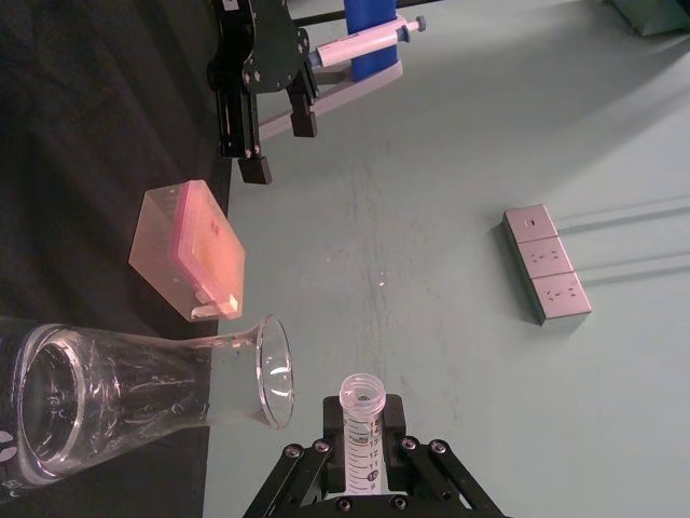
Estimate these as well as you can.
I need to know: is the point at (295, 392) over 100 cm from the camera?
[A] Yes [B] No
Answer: B
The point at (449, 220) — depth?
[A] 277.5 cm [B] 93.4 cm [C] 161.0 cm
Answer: B
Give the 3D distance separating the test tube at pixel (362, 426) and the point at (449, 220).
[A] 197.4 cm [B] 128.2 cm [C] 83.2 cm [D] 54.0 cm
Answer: C
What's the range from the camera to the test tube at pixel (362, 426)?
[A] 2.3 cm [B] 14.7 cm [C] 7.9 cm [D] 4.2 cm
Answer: B
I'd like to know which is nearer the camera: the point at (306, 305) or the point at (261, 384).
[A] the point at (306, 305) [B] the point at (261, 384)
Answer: B
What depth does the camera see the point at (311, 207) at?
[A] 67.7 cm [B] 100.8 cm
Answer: B
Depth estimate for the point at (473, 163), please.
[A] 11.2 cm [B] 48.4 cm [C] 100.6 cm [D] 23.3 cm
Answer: C
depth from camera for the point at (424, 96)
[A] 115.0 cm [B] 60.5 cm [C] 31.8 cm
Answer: A
